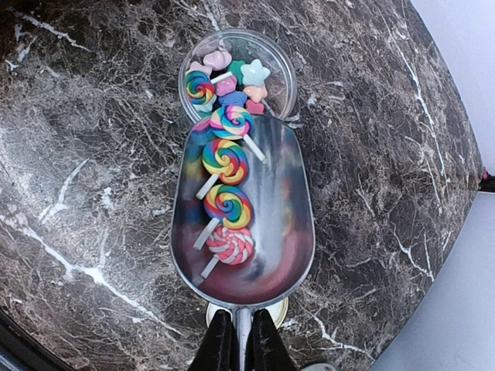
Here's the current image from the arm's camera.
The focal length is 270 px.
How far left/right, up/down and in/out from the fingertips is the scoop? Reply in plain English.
0.1 inches to the right, 0.5 inches up and 0.3 inches forward to reach the scoop.

